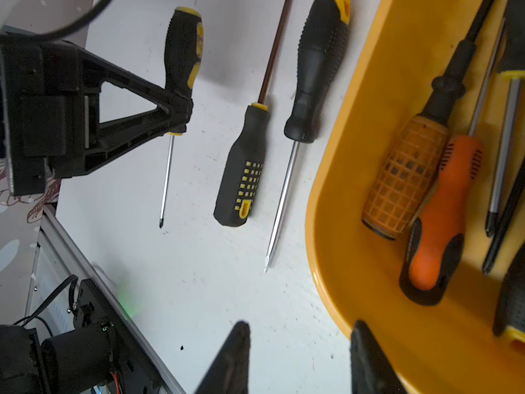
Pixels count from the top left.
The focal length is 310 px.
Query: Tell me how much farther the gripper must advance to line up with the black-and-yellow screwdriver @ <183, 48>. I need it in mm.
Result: 145
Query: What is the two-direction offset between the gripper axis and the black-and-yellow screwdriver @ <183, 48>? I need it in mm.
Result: left: 73, up: 61
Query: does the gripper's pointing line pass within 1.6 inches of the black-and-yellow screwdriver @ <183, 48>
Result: No.
